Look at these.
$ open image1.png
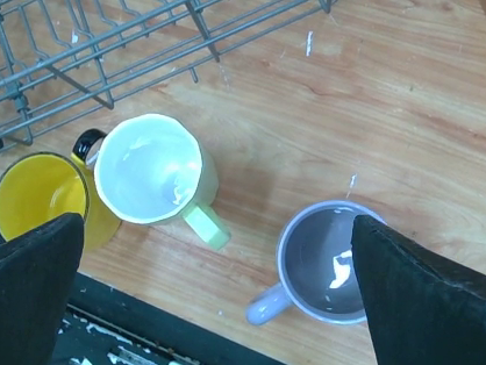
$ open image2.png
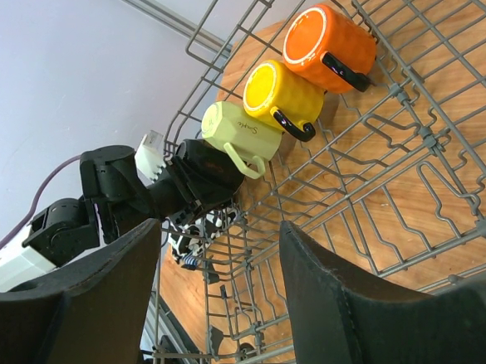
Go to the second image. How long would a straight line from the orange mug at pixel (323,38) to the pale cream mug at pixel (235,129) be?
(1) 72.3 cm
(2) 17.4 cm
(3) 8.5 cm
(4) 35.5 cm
2
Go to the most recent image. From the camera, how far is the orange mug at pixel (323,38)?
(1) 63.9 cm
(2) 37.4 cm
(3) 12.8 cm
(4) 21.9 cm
2
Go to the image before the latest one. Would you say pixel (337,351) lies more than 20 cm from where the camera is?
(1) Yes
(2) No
1
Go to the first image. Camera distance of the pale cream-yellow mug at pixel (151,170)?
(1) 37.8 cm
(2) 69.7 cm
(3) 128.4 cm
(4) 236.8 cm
1
